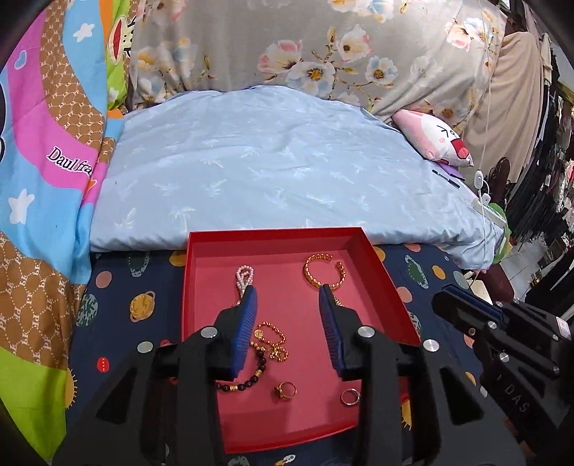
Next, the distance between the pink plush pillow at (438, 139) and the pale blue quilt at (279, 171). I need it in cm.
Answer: ~81.6 centimeters.
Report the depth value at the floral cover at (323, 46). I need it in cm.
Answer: ~67.2 centimeters.
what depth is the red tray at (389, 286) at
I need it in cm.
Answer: ~25.2 centimeters.
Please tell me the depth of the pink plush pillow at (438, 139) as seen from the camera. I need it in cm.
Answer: ~74.6 centimeters.
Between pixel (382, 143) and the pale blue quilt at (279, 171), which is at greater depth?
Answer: Pixel (382, 143).
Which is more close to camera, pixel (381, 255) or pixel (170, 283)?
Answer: Pixel (170, 283).
